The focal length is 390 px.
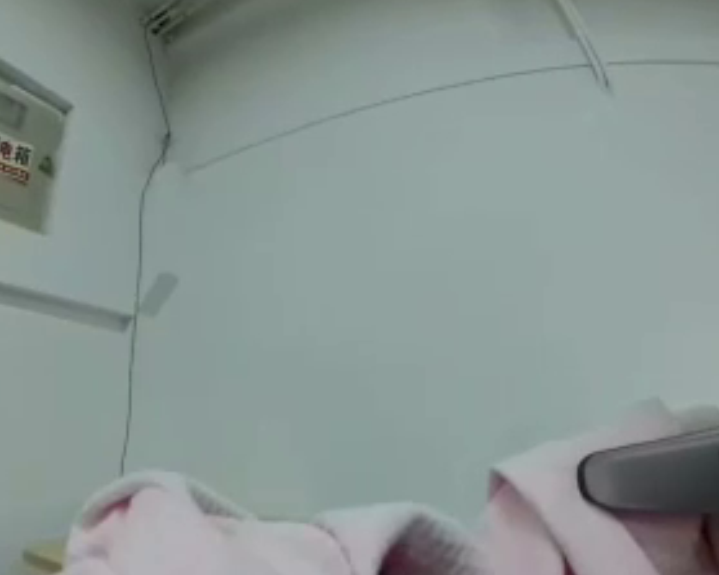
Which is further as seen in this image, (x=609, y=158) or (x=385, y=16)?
(x=385, y=16)

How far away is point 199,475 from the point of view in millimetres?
1253

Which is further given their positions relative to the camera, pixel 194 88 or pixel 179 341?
pixel 194 88

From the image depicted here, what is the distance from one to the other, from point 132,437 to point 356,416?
999 millimetres

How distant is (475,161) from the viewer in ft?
4.214

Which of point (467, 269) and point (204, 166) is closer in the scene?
point (467, 269)

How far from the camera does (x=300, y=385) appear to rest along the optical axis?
1.241 metres

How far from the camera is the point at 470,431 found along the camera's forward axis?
3.414 feet

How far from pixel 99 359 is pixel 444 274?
1.262m

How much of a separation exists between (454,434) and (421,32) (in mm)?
1536

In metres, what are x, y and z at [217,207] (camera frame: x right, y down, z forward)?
(-0.581, -0.347, 1.580)

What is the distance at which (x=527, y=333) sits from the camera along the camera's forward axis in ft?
3.538

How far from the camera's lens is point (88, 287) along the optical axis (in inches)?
49.12

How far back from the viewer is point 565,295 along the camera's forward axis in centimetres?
107.7

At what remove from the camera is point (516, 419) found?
101.3 centimetres

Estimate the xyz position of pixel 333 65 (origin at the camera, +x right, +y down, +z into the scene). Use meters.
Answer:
(-0.097, -0.943, 1.600)

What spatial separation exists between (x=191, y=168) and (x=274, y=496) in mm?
1449

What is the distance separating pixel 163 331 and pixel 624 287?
1.651 m

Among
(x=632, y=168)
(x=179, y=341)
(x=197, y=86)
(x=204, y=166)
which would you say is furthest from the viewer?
(x=197, y=86)

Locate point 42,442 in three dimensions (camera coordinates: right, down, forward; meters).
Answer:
(-1.019, 0.450, 0.944)

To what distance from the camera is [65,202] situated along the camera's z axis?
123.5 centimetres

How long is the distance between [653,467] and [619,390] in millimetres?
1028

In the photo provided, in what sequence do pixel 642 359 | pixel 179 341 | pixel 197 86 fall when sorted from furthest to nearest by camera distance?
1. pixel 197 86
2. pixel 179 341
3. pixel 642 359
